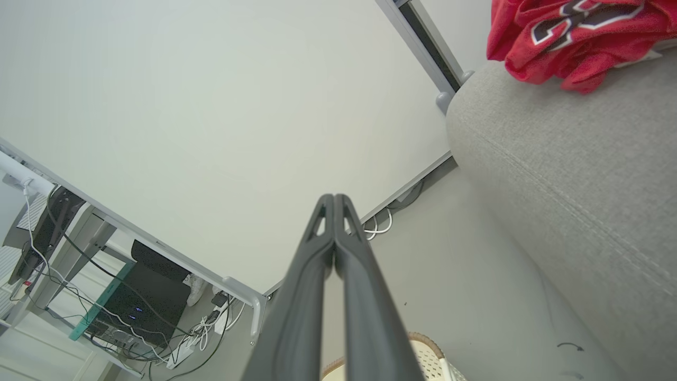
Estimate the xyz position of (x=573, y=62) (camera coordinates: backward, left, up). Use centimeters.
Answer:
(-22.4, -21.7, 11.6)

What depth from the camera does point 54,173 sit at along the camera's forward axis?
726mm

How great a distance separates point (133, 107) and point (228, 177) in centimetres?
29.5

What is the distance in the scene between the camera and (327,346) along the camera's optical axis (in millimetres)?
726

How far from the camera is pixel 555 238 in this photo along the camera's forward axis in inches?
8.81

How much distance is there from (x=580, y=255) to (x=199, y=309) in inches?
79.76

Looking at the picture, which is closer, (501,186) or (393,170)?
(501,186)

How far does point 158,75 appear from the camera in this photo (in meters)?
0.620

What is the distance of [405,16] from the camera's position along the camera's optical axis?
604mm

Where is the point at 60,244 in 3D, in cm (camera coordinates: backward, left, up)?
(-89.8, 100.5, -20.0)

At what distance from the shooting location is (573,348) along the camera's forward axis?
0.378 m

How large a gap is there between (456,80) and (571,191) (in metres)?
0.581

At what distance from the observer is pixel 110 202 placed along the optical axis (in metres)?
0.786

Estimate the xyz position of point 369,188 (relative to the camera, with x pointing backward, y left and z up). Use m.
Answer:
(-0.823, -0.106, 0.002)

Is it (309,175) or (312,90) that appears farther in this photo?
(309,175)

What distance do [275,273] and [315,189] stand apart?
1.300 feet

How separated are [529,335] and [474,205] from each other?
334 mm

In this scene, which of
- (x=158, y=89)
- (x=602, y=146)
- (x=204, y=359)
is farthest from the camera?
(x=204, y=359)

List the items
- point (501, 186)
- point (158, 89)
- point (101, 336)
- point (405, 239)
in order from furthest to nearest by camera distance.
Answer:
point (101, 336), point (405, 239), point (158, 89), point (501, 186)

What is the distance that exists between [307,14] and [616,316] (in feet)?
2.274

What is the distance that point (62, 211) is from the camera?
2.820ft

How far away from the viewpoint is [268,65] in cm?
62.9

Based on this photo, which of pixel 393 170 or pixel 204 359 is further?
pixel 204 359
